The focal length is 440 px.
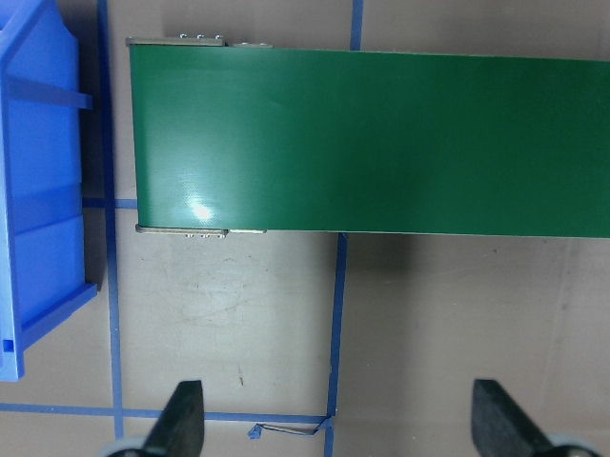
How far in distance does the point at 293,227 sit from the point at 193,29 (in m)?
0.213

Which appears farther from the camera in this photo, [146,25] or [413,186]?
[146,25]

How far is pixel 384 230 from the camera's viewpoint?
387 mm

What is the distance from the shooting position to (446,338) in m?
0.484

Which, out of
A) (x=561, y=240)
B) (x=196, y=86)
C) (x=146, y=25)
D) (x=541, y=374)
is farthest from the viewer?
(x=541, y=374)

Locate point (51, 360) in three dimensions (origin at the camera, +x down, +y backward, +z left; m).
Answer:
(0.143, -0.484, 0.281)

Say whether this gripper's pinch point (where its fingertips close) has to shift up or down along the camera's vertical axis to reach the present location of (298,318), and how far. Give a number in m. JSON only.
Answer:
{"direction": "down", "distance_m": 0.038}

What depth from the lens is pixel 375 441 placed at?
508 mm

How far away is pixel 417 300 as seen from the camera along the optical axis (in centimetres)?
47.5

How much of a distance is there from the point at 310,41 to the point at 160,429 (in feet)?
1.272

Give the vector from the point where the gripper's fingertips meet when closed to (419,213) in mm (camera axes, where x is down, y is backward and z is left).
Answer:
(-72, -225, -86)

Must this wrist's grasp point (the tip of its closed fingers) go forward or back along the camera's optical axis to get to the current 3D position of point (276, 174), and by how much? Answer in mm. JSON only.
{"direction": "forward", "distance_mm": 219}

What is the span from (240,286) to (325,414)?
17.8cm

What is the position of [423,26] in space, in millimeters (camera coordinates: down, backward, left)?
(-195, -420, -111)

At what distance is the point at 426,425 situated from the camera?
50.5 cm

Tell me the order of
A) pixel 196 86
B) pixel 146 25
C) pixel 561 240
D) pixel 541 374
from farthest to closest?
pixel 541 374 > pixel 561 240 > pixel 146 25 > pixel 196 86

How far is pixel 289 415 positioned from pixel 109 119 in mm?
370

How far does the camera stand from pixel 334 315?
47.7cm

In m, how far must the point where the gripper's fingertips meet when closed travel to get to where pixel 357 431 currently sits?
0.389

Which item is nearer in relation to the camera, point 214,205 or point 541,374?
point 214,205

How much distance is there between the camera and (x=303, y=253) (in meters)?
0.464

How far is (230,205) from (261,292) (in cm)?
12.7

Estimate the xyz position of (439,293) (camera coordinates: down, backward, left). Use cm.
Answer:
(6.8, -47.4, -14.2)

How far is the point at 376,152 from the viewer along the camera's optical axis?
37.6 centimetres

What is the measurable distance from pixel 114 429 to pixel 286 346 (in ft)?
0.725

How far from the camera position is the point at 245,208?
15.08 inches

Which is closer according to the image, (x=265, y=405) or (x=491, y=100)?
(x=491, y=100)
